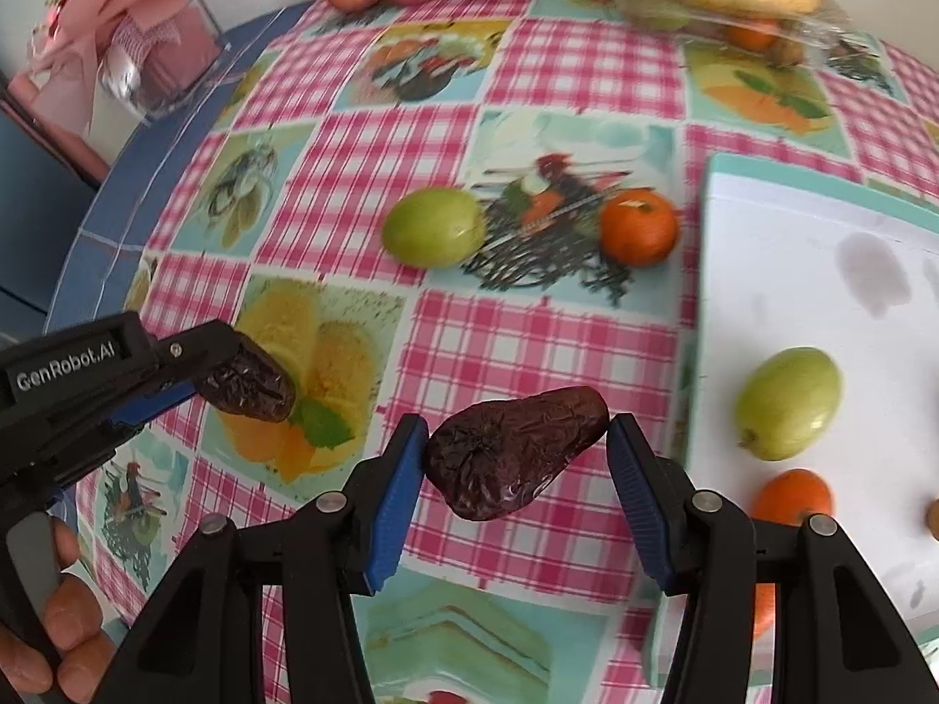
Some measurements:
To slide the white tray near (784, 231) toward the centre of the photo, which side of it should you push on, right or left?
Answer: right
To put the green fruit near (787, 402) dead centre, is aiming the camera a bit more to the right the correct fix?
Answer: yes
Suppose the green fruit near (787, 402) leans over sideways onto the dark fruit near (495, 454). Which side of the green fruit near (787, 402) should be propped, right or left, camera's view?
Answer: left
